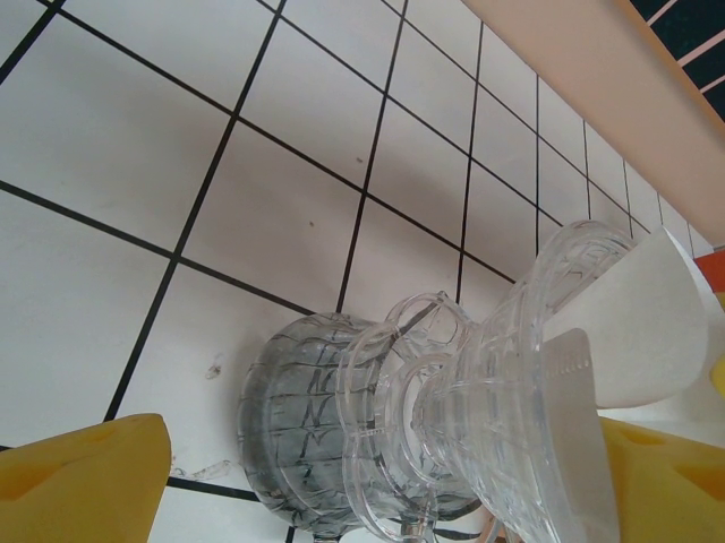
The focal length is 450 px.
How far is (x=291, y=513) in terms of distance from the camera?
0.674 feet

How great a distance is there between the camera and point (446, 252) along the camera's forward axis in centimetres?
35.2

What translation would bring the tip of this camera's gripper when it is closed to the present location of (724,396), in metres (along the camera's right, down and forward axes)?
(0.107, 0.002, 0.038)

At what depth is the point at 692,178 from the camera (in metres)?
0.653

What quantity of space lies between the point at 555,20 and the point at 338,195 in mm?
367

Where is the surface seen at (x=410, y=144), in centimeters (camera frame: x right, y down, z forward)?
(4.1, -10.5, 36.3)

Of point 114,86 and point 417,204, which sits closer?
point 114,86

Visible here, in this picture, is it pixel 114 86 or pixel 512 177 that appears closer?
pixel 114 86

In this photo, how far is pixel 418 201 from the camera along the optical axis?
34.9 centimetres

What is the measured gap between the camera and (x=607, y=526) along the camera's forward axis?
3.12 inches

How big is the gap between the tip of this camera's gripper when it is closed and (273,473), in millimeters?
131

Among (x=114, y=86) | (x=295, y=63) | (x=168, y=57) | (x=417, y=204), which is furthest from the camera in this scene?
(x=417, y=204)

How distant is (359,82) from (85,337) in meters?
0.263

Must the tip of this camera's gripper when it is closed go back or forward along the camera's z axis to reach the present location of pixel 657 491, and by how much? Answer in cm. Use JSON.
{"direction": "back", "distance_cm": 2.7}

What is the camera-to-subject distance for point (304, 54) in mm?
321

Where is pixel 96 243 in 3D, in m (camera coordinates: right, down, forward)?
(-0.123, -0.014, 0.208)

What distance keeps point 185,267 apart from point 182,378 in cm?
5.6

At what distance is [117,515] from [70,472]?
0.015 m

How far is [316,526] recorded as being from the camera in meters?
0.208

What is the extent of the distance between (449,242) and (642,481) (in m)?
0.294

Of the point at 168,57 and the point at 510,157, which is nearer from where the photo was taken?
the point at 168,57

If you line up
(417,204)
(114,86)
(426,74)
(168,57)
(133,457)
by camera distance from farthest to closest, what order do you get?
(426,74) → (417,204) → (168,57) → (114,86) → (133,457)

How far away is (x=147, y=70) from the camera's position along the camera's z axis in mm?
247

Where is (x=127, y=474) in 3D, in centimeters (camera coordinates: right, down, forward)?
(-4.1, 3.6, 7.9)

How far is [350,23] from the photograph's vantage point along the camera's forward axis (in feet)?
1.183

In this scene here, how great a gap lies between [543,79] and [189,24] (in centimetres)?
43.9

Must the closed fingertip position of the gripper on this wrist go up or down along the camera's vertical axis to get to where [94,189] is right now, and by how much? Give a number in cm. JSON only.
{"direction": "up", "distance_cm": 7.5}
